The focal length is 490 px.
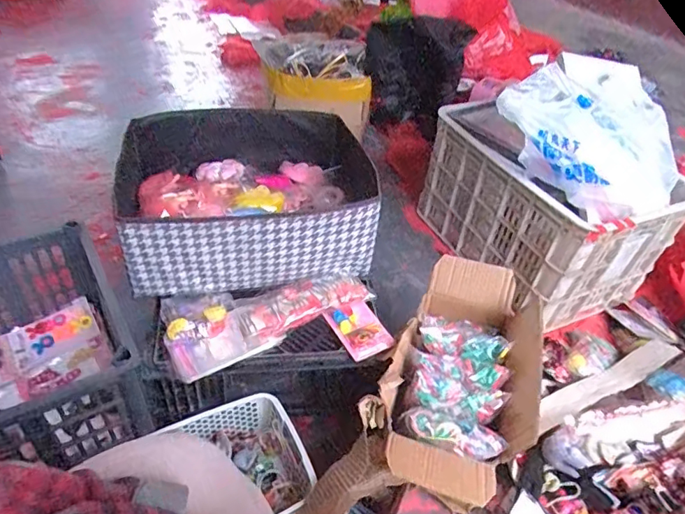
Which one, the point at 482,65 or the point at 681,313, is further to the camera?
the point at 482,65

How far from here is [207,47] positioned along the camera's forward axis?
2.13 metres

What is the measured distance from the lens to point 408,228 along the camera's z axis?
1356mm

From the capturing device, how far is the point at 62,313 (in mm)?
893

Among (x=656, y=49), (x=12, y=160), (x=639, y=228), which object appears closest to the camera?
(x=639, y=228)

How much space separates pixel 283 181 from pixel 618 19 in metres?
2.10

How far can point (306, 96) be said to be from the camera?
1372 mm

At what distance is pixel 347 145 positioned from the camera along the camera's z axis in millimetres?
987

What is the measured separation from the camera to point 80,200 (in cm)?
137.3

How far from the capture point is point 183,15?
2196 mm

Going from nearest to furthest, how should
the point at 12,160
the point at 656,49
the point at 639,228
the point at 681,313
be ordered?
the point at 639,228, the point at 681,313, the point at 12,160, the point at 656,49

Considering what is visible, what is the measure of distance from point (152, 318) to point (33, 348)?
23.1 centimetres

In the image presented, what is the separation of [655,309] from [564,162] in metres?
0.48

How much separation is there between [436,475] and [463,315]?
33.1cm

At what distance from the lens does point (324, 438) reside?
900 millimetres

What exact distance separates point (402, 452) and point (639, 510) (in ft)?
1.39

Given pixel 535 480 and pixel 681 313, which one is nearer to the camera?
pixel 535 480

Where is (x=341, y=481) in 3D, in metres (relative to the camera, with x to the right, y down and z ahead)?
(-0.001, 0.300, 0.659)

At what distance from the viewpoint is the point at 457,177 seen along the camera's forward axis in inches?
46.65

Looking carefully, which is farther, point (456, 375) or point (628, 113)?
point (628, 113)

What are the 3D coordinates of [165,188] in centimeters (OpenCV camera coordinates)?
(-33.9, -13.0, 92.8)

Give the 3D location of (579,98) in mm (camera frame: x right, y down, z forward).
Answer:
(473, -317, 1000)

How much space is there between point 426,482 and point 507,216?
2.095 feet
